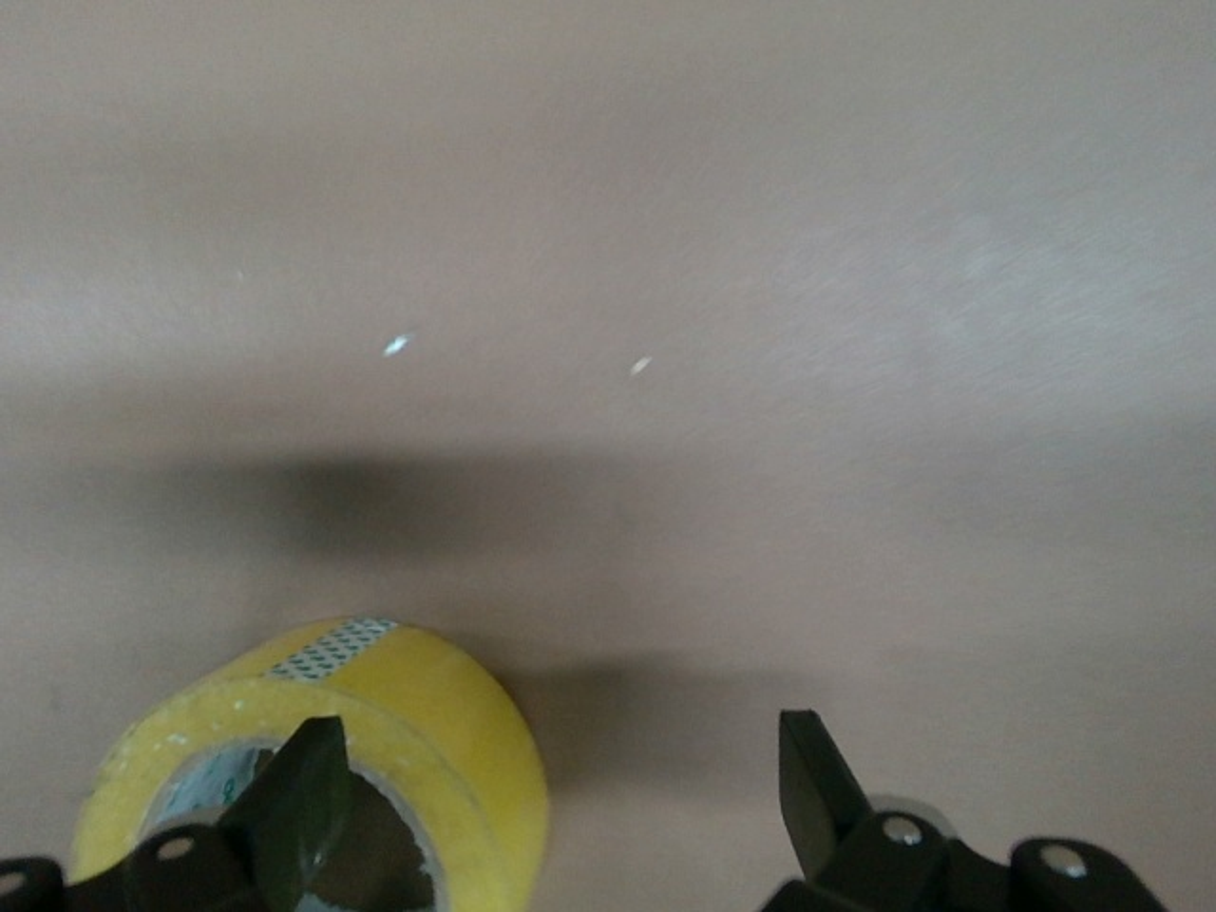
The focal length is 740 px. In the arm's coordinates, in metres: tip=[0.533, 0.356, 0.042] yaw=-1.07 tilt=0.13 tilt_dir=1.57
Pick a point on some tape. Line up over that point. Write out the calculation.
Tape: pixel (441, 745)
Where the gripper would land: (586, 674)
Error right in the image ≈ -0.024 m
Error up in the image ≈ 0.000 m
Image right, in the arm's axes = (cos(yaw), sin(yaw)) = (cos(-1.07), sin(-1.07)) = (0.480, -0.877)
Image up, in the arm's axes = (-sin(yaw), cos(yaw)) = (0.877, 0.480)
Move = error right * image right + error up * image up = -0.024 * (0.480, -0.877) + 0.000 * (0.877, 0.480) = (-0.012, 0.021) m
Goal = tip + move = (0.533, 0.356) + (-0.012, 0.021) = (0.521, 0.377) m
Length of the move = sqrt((-0.012)^2 + 0.021^2) = 0.024 m
Lined up to begin with (within 0.02 m)? 0.024 >= 0.02, so no
